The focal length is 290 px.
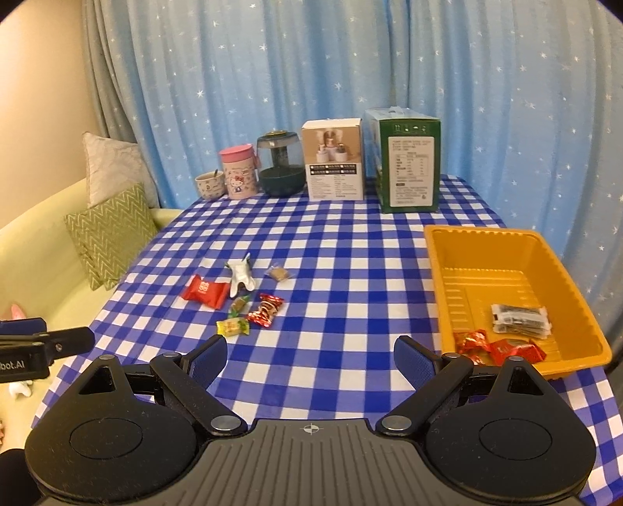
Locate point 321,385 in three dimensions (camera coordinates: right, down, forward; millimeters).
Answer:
(12, 127, 301)

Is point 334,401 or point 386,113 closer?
point 334,401

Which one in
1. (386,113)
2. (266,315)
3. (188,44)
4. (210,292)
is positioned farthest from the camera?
(188,44)

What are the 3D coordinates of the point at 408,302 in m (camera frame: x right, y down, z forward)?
(0.136, 0.046, 0.388)

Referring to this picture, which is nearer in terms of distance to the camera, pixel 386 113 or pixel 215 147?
pixel 386 113

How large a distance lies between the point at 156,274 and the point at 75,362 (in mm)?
237

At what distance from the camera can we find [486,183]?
2.548ft

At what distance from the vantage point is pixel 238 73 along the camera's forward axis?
845 millimetres

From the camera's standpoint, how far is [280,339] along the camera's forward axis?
36.3 centimetres

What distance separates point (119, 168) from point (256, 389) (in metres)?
1.347

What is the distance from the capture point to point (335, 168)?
64.2 centimetres

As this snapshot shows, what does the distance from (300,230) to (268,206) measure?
16.9 cm

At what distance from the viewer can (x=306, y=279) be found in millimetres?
457

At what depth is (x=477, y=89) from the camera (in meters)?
0.618

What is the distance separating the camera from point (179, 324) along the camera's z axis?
40.0 centimetres

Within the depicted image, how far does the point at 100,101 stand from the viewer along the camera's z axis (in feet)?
3.608

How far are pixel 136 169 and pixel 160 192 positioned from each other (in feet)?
0.629

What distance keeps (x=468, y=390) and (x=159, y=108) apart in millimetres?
1468

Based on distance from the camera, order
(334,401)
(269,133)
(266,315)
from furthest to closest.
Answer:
(269,133)
(266,315)
(334,401)

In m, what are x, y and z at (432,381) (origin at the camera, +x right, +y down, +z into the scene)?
(0.034, 0.032, 0.073)

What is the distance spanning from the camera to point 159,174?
4.262 ft

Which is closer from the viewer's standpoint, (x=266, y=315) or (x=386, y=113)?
(x=266, y=315)

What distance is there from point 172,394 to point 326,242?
0.474 meters
